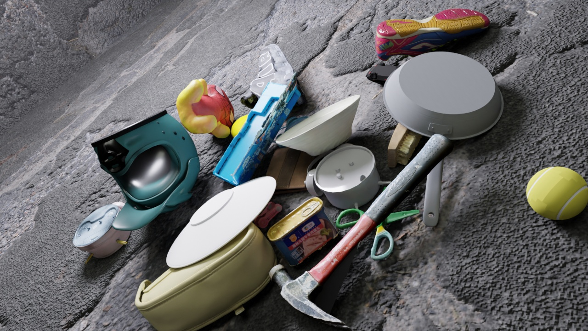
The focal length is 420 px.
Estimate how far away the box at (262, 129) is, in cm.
87.1
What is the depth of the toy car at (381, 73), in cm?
90.3
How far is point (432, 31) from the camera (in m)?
0.87
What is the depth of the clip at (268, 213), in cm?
76.1
